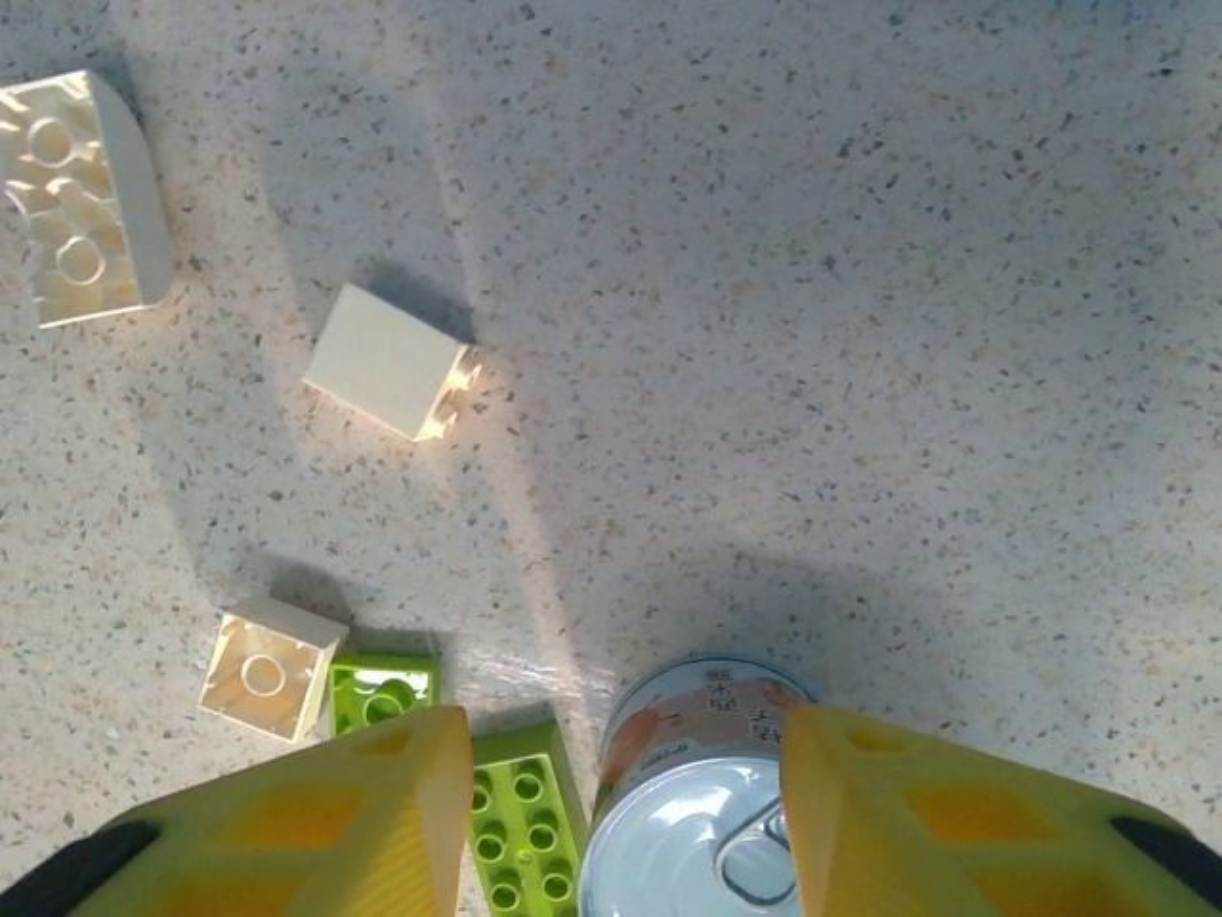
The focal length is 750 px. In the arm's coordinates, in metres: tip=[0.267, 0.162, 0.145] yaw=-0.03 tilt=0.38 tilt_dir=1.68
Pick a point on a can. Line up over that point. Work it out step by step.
Can: pixel (690, 839)
Going straight down, the gripper lands at: (646, 542)
Gap right in the picture ≈ 0.012 m
Gap up in the picture ≈ -0.060 m
Picture right, in the arm's axes = (cos(yaw), sin(yaw)) = (cos(-0.03), sin(-0.03)) = (1.000, -0.030)
Picture up, in the arm's axes = (-sin(yaw), cos(yaw)) = (0.030, 1.000)
Move = gap right × picture right + gap up × picture up = 0.012 × (1.000, -0.030) + (-0.060) × (0.030, 1.000) = (0.010, -0.060) m
Target = tip + move = (0.267, 0.162) + (0.010, -0.060) = (0.277, 0.102) m
Distance to move = √(0.010² + (-0.060)²) = 0.061 m
Lined up to begin with (within 0.02 m)? 0.061 ≥ 0.02, so no
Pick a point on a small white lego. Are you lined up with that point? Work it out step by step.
Small white lego: pixel (388, 363)
Going straight down, the gripper lands at: (646, 542)
Gap right in the picture ≈ -0.072 m
Gap up in the picture ≈ 0.055 m
Picture right, in the arm's axes = (cos(yaw), sin(yaw)) = (cos(-0.03), sin(-0.03)) = (1.000, -0.030)
Picture up, in the arm's axes = (-sin(yaw), cos(yaw)) = (0.030, 1.000)
Move = gap right × picture right + gap up × picture up = -0.072 × (1.000, -0.030) + 0.055 × (0.030, 1.000) = (-0.070, 0.057) m
Target = tip + move = (0.267, 0.162) + (-0.070, 0.057) = (0.197, 0.219) m
Distance to move = √((-0.070)² + 0.057²) = 0.090 m
Lined up (within 0.02 m)? 0.090 ≥ 0.02, so no
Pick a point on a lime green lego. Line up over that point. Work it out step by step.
Lime green lego: pixel (371, 688)
Going straight down, the gripper lands at: (646, 542)
Gap right in the picture ≈ -0.084 m
Gap up in the picture ≈ -0.044 m
Picture right, in the arm's axes = (cos(yaw), sin(yaw)) = (cos(-0.03), sin(-0.03)) = (1.000, -0.030)
Picture up, in the arm's axes = (-sin(yaw), cos(yaw)) = (0.030, 1.000)
Move = gap right × picture right + gap up × picture up = -0.084 × (1.000, -0.030) + (-0.044) × (0.030, 1.000) = (-0.085, -0.041) m
Target = tip + move = (0.267, 0.162) + (-0.085, -0.041) = (0.182, 0.121) m
Distance to move = √((-0.085)² + (-0.041)²) = 0.094 m
Lined up to begin with (within 0.02 m)? 0.094 ≥ 0.02, so no
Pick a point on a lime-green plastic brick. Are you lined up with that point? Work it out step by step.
Lime-green plastic brick: pixel (527, 816)
Going straight down, the gripper lands at: (646, 542)
Gap right in the picture ≈ -0.035 m
Gap up in the picture ≈ -0.079 m
Picture right, in the arm's axes = (cos(yaw), sin(yaw)) = (cos(-0.03), sin(-0.03)) = (1.000, -0.030)
Picture up, in the arm's axes = (-sin(yaw), cos(yaw)) = (0.030, 1.000)
Move = gap right × picture right + gap up × picture up = -0.035 × (1.000, -0.030) + (-0.079) × (0.030, 1.000) = (-0.037, -0.078) m
Target = tip + move = (0.267, 0.162) + (-0.037, -0.078) = (0.230, 0.084) m
Distance to move = √((-0.037)² + (-0.078)²) = 0.086 m
Lined up (within 0.02 m)? 0.086 ≥ 0.02, so no
